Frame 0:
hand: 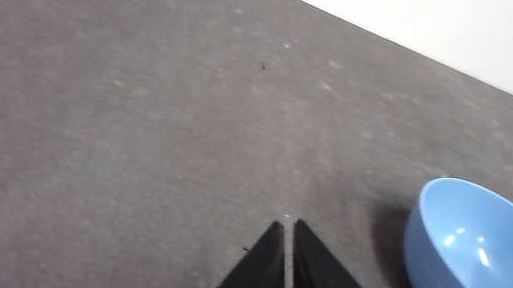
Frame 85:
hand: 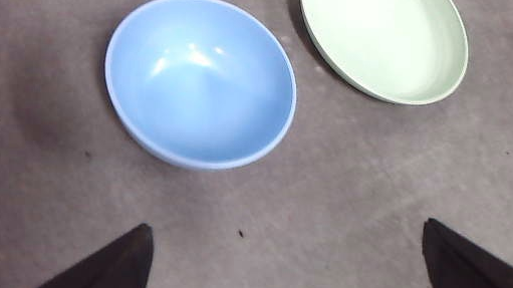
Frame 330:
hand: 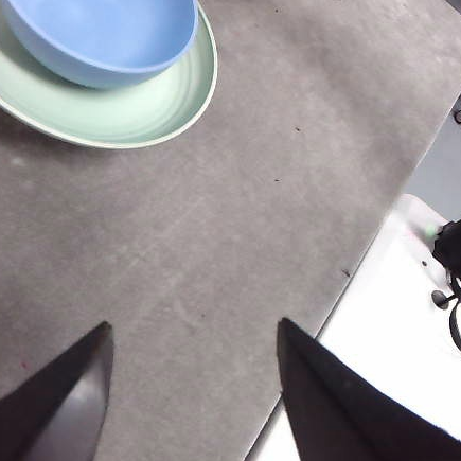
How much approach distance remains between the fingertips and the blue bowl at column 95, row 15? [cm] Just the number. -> 33.0
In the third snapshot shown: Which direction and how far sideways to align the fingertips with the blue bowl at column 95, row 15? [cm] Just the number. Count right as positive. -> -8.5
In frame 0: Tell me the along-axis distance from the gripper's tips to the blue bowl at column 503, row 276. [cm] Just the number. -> 17.0
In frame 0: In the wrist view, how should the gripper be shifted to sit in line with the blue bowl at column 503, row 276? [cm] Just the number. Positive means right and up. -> (+15.5, -15.0)
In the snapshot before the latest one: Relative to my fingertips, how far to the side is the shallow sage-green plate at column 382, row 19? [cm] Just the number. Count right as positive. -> +10.1
